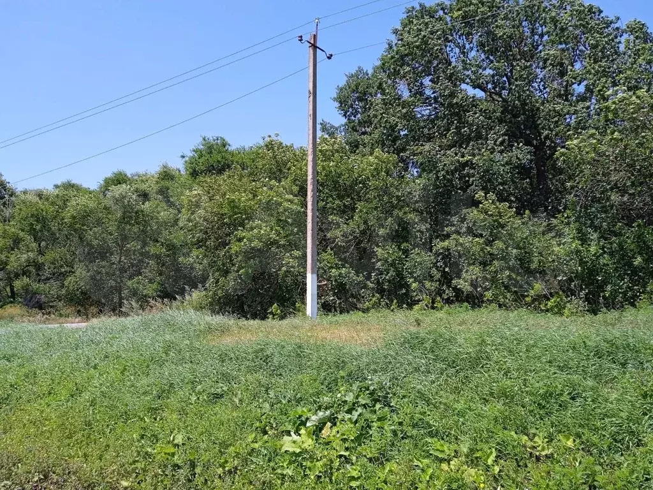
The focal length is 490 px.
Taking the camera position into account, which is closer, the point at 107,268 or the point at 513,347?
the point at 513,347

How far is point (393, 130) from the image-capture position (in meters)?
16.4

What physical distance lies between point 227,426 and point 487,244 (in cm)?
1002

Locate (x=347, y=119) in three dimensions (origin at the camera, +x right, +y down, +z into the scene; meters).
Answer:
(0.93, -5.43, 21.42)

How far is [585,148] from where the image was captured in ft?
37.3

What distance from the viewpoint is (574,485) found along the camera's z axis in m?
3.69

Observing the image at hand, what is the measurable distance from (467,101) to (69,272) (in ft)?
73.0

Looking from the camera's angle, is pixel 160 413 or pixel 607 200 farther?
pixel 607 200

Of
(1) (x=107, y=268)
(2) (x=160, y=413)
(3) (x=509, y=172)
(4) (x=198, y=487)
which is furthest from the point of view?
(1) (x=107, y=268)

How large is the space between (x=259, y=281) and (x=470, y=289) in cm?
683

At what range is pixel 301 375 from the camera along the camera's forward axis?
233 inches

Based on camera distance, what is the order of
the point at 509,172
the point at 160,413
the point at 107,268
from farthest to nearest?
the point at 107,268, the point at 509,172, the point at 160,413

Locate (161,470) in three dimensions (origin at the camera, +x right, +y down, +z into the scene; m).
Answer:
(-1.61, 2.20, 4.83)

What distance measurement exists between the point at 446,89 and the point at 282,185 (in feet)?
19.4

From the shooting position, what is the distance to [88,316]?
24.5 meters

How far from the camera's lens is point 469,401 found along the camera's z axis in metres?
4.94

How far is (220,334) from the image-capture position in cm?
934

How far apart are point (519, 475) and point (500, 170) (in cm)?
1141

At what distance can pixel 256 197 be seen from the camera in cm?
1591

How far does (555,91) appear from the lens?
14.5m

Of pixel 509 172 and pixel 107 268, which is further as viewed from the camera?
pixel 107 268

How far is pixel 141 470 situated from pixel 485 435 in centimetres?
331

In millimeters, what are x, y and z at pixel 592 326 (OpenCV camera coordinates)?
(4258, 1314, 7930)
